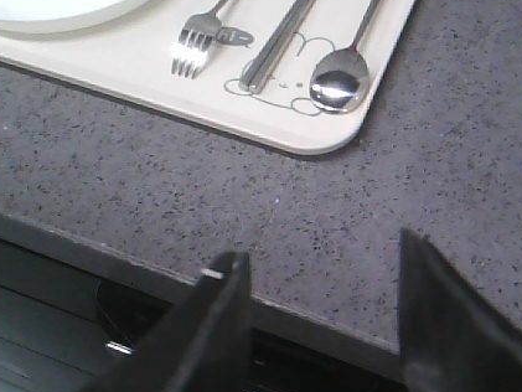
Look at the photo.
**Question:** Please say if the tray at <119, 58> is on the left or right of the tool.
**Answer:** left

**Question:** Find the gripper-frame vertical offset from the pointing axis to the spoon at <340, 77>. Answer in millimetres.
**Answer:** down: 40

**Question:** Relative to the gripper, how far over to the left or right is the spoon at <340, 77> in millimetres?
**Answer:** right: 11

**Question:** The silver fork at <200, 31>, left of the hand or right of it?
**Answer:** left

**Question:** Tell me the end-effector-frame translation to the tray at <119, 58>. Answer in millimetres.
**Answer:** left: 139, then down: 32, then forward: 306

